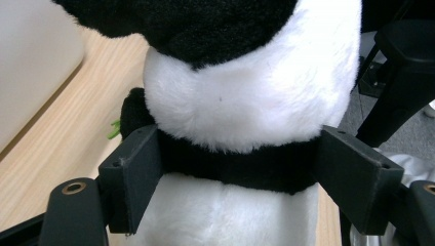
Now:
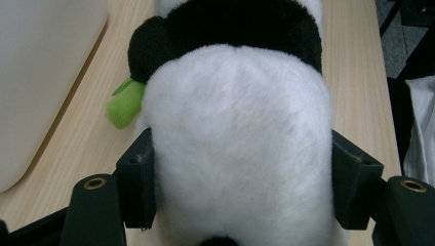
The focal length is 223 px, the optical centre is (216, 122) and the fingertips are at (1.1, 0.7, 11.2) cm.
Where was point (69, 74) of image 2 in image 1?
[27, 109]
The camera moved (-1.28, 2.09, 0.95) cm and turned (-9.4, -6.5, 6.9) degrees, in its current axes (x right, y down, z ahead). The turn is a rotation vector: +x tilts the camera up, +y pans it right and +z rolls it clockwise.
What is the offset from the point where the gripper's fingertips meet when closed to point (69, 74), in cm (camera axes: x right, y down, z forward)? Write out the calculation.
Match in image 1: (27, 109)
Lens distortion: small, but the point shifts too little to triangulate reliably
Estimated depth ≈ 22.7 cm
Right of the camera ≈ -15.2 cm
Down from the camera ≈ -5.0 cm
From the fingertips = (right, down, depth) - fingertips = (-15.2, -5.0, 22.7) - (1.1, 0.7, 11.2) = (-16.3, -5.7, 11.5) cm
Would closing now pinch that exact spot? no
